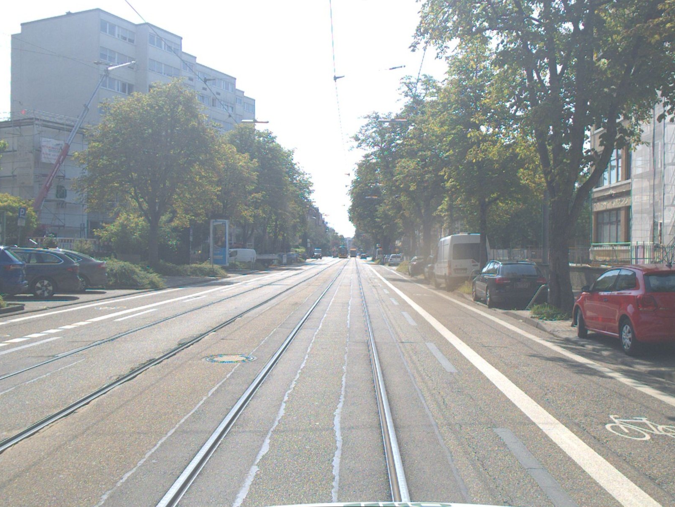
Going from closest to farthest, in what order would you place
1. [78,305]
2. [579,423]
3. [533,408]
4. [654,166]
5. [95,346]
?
[579,423], [533,408], [95,346], [78,305], [654,166]

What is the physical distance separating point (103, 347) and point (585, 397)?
7.33 metres

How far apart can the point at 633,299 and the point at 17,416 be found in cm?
914

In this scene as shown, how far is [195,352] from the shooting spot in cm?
1026

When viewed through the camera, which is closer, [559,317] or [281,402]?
[281,402]

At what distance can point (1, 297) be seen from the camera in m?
16.5

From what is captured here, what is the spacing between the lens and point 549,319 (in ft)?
52.9

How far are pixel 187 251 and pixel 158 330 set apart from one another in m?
51.7

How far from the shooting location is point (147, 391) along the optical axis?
7.51 metres

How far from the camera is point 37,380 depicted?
821 cm

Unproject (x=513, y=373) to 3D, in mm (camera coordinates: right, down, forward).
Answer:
(2302, 1493, 8860)

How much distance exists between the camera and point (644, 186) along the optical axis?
127 ft

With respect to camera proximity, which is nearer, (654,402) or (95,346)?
(654,402)

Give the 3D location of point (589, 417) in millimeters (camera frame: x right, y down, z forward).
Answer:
(2417, 1501, 6467)

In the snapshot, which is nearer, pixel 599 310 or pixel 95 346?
pixel 95 346

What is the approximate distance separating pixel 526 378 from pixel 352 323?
668 cm

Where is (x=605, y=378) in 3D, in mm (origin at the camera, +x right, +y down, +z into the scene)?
(3477, 1550, 8737)

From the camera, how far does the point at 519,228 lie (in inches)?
3105

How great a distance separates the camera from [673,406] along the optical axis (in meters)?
7.07

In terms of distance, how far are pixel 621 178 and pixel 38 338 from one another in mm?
42478

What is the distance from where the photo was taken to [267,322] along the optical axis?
14.8 meters

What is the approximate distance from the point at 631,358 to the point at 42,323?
1182cm

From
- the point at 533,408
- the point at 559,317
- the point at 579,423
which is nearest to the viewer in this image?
the point at 579,423
